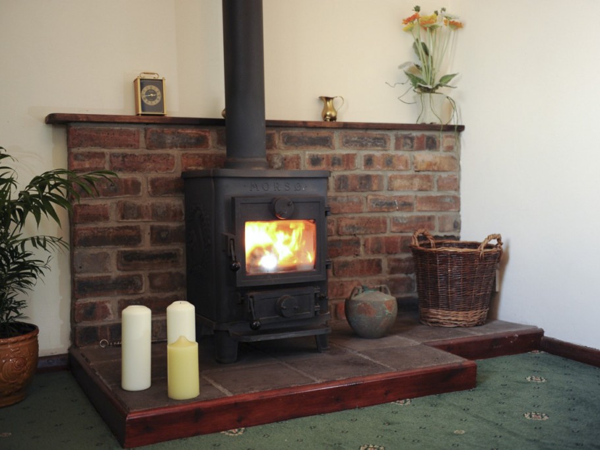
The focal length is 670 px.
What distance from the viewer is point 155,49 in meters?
2.83

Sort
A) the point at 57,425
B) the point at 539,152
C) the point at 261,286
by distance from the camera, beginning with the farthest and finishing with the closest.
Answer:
the point at 539,152 → the point at 261,286 → the point at 57,425

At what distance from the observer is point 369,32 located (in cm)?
327

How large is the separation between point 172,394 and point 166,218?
97 centimetres

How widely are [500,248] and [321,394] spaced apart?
1.25m

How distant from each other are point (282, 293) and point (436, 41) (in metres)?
1.68

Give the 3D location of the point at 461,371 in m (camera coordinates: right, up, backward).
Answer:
(0.57, -0.52, -2.33)

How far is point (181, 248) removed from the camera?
2803mm

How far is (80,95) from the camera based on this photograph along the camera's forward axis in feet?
8.89

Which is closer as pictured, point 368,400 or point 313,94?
point 368,400

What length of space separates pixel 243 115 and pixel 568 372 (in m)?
1.60

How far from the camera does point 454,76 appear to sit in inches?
132

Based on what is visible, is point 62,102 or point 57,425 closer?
point 57,425

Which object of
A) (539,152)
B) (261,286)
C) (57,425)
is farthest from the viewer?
(539,152)

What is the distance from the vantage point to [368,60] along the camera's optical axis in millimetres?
3273

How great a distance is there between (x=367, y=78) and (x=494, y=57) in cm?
60

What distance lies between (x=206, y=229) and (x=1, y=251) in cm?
70

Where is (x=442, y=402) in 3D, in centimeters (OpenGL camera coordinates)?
(47, -59, -221)

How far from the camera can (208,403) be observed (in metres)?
1.95

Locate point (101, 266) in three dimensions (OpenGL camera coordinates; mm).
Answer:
(-792, -168, -2671)

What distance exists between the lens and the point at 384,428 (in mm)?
1982

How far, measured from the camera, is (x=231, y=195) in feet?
7.90
